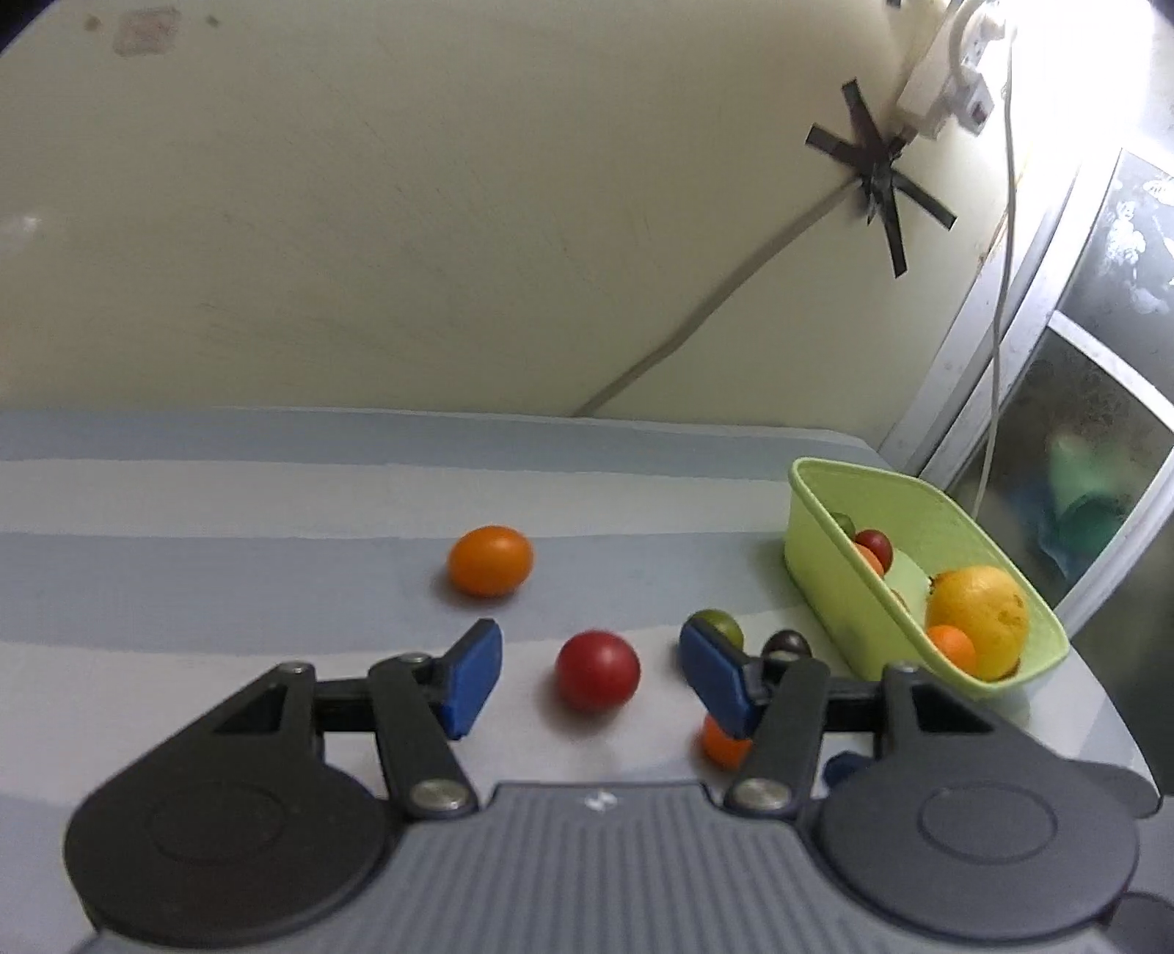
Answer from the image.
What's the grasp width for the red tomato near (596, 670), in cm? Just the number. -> 2.8
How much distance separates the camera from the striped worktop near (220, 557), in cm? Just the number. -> 17.7
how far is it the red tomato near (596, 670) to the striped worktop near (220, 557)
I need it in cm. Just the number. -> 15.1
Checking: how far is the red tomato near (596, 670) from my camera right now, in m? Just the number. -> 0.169
